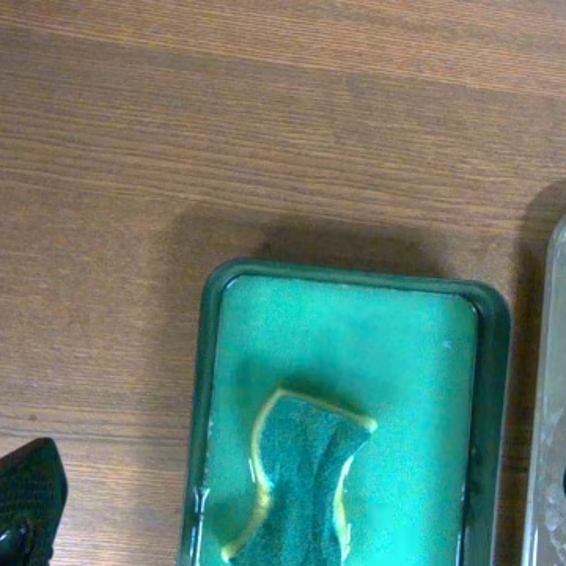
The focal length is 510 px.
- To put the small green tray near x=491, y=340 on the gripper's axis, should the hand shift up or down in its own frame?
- down
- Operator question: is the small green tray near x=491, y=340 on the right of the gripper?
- yes
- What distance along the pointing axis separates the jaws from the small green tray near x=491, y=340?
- 8.5 inches
